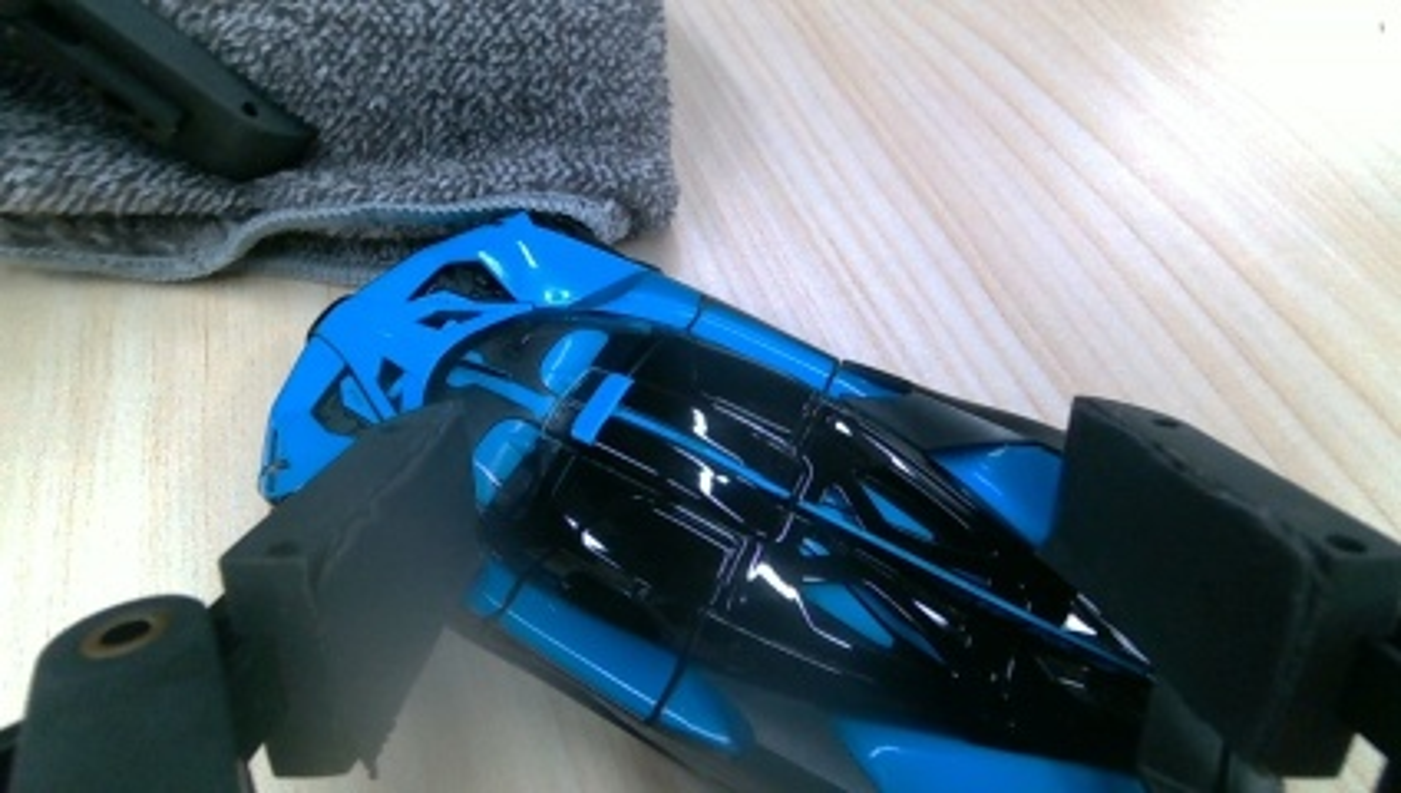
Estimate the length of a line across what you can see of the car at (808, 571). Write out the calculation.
True span ≈ 12.2 cm
Opposite edges: (302, 356), (1142, 713)
Span in the image = √((1142 - 302)² + (713 - 356)²) = 913 px
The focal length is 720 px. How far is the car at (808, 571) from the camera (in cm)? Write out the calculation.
Distance from the camera = focal length × true span / span in the image = 720 × 12.2 / 913 = 9.6 cm
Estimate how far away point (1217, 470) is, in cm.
6.5
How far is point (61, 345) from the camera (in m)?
0.147
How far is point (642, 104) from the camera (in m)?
0.146
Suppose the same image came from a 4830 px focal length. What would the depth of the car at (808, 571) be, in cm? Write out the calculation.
Distance from the camera = focal length × true span / span in the image = 4830 × 12.2 / 913 = 64.5 cm
